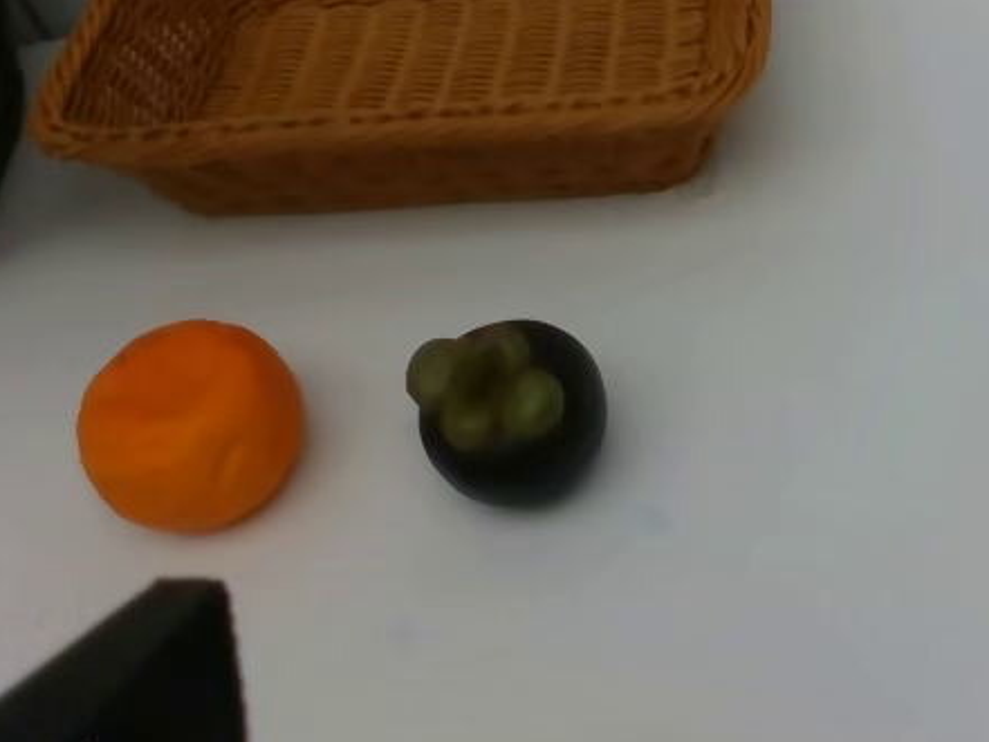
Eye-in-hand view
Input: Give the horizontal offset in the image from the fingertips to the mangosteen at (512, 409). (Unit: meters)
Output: Roughly 0.05 m left.
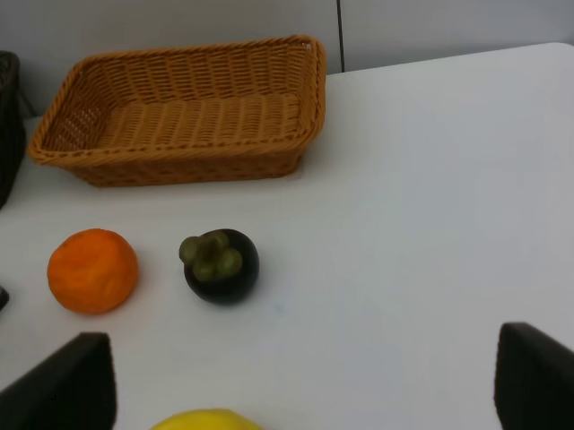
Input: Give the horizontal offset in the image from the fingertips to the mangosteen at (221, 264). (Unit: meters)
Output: Roughly 0.05 m left.
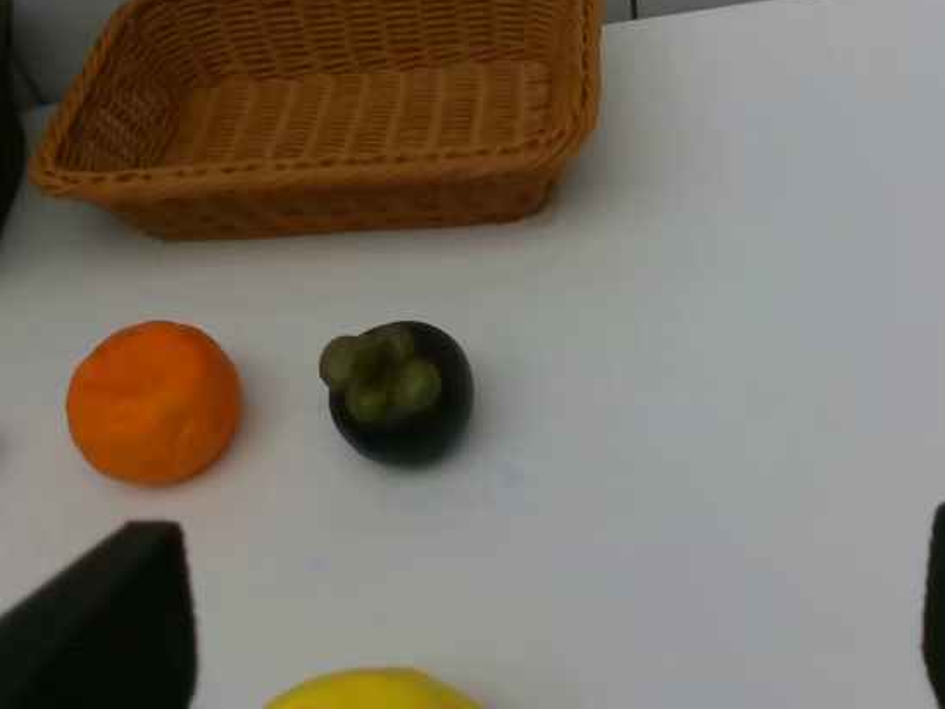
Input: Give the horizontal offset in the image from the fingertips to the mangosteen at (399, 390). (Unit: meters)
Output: Roughly 0.05 m left.
